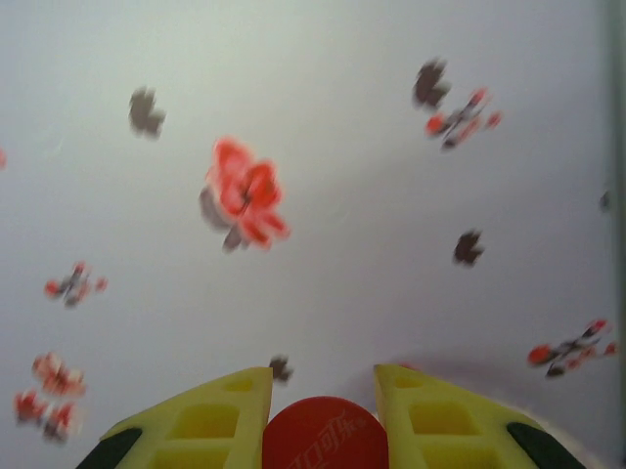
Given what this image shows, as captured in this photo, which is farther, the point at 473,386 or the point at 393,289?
the point at 473,386

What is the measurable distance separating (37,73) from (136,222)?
15.7 centimetres

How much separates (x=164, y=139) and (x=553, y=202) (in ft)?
1.31

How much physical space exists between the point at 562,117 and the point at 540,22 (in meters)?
0.09

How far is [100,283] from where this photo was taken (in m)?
0.42

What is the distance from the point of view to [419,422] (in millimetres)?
69

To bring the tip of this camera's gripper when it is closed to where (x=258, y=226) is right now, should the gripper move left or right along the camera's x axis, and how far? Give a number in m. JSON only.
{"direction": "left", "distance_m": 0.062}

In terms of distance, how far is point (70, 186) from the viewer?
380 millimetres

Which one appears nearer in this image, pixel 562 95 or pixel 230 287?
pixel 562 95

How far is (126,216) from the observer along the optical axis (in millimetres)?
393

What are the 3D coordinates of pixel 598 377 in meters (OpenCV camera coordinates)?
(0.369, 0.186, 0.492)

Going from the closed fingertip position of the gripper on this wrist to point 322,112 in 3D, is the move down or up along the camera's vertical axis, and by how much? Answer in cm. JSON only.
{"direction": "up", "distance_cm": 15.1}

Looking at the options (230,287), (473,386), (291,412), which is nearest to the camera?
(291,412)

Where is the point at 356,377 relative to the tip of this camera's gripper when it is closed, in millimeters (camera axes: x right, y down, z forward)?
(50, 145, 389)

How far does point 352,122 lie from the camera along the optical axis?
36.1cm

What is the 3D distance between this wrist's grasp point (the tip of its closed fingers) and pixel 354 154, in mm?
305

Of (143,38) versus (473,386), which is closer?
(143,38)

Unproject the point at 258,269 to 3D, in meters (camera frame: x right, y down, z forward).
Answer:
(-0.063, 0.037, 0.420)

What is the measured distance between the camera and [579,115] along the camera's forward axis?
361mm

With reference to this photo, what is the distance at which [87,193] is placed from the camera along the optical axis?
383 millimetres

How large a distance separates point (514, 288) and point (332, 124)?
0.28 meters

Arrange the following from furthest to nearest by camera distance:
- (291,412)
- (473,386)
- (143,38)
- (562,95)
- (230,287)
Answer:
(473,386) > (230,287) > (562,95) > (143,38) > (291,412)

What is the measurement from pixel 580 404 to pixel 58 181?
0.69 metres

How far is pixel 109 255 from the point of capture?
0.41 m

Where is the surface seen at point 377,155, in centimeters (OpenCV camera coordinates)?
(6.0, -7.8, 37.4)

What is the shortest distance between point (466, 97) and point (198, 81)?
0.25 m

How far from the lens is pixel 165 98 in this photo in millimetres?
349
